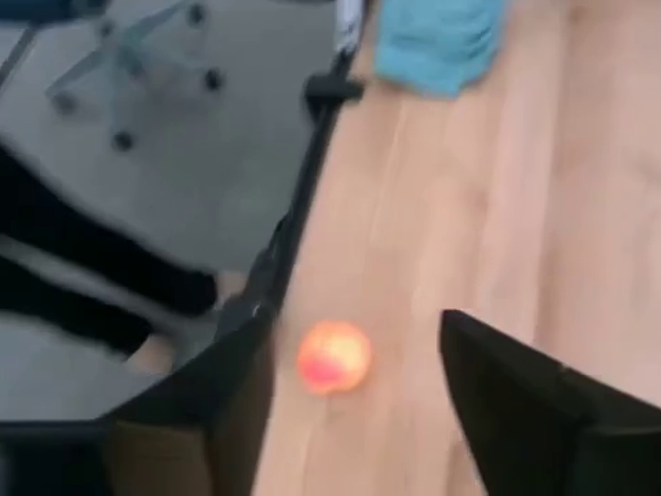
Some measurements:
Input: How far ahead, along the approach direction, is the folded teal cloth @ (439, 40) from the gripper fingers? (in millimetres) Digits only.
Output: 371
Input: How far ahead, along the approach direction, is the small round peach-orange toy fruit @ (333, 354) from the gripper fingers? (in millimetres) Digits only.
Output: 168
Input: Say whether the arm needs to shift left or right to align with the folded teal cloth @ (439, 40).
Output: right
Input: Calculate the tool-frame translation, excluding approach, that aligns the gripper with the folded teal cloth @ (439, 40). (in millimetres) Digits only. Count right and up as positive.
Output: (100, 95)
